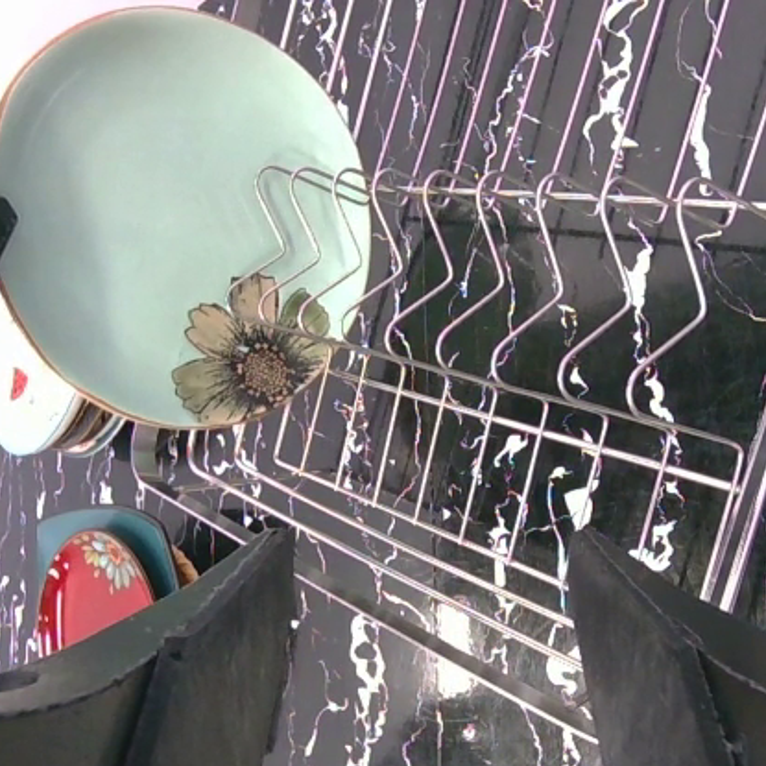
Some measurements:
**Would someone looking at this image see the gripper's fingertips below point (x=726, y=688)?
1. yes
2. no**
2.

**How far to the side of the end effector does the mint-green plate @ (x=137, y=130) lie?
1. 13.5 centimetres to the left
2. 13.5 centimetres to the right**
1.

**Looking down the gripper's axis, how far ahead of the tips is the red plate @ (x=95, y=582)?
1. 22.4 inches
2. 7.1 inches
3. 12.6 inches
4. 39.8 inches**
2.

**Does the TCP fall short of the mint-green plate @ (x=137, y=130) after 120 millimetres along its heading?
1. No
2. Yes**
2.

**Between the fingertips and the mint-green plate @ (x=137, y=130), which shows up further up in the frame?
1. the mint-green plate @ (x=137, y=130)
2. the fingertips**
1.

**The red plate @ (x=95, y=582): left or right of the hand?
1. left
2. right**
1.

